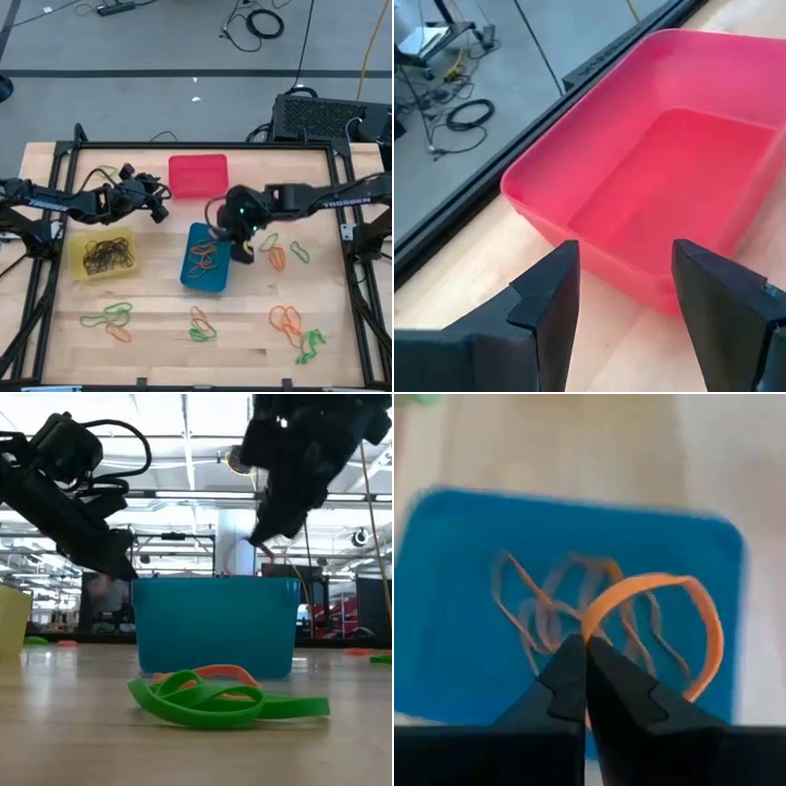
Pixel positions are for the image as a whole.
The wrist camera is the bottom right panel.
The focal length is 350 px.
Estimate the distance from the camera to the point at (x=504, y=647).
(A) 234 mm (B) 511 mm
(A) 234 mm

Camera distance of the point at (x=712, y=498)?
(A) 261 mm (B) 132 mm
(A) 261 mm

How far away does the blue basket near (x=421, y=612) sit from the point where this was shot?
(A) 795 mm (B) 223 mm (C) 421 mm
(B) 223 mm

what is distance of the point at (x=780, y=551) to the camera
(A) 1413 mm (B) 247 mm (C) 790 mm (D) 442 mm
(B) 247 mm

